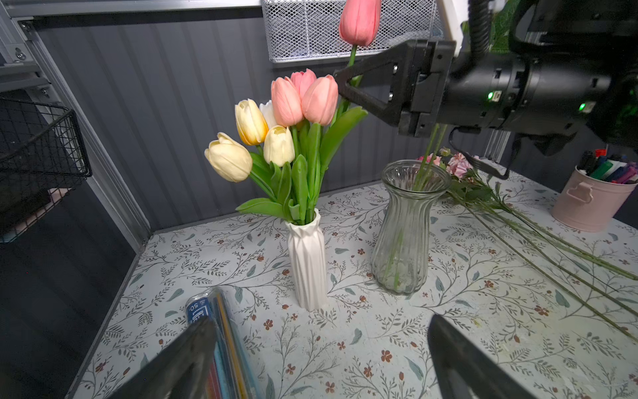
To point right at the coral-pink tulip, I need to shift 0.036 meters right and 0.130 meters up.
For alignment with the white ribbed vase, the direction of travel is left.
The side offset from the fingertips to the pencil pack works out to 0.162 meters left.
